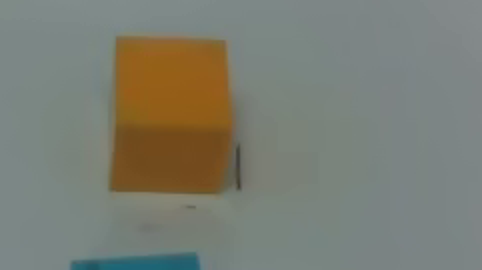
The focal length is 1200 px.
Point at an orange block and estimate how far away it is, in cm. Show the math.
Location: (175, 127)
Endpoints: (170, 190), (175, 38)
Span in the image = sqrt((175 - 170)**2 + (190 - 38)**2) = 152 px
True span ~ 5.4 cm
Distance = focal length * true span / span in the image = 1200 * 5.4 / 152 = 42.6 cm
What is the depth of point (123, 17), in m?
0.494
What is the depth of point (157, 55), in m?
0.426
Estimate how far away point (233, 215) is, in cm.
43.2
